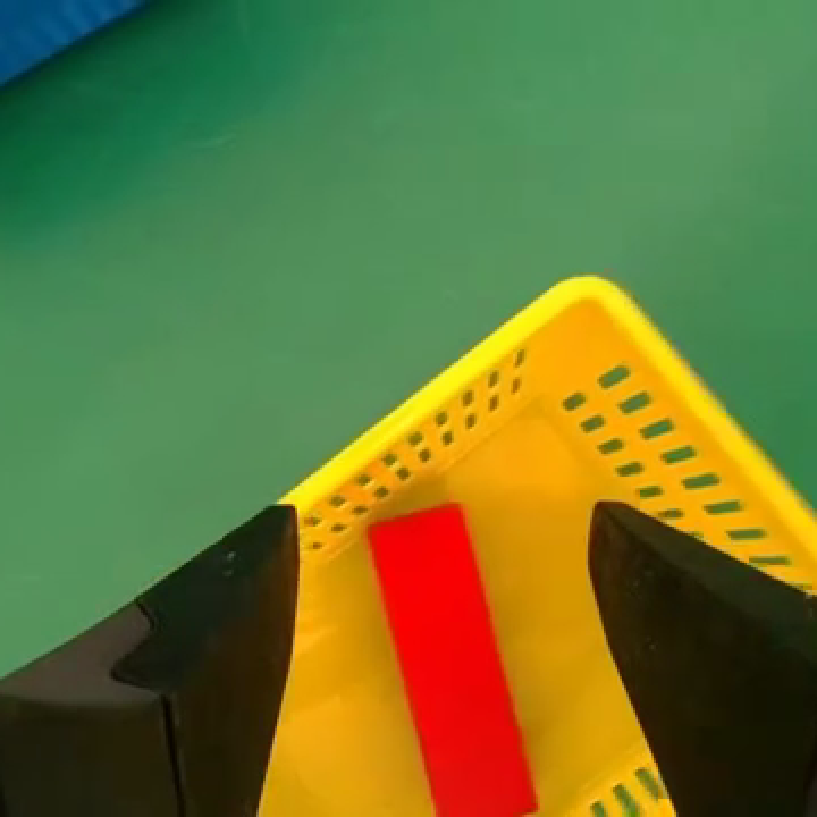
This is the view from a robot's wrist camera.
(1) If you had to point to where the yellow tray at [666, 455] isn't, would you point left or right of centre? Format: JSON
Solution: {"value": "left"}
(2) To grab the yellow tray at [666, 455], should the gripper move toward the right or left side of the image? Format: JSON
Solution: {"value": "right"}
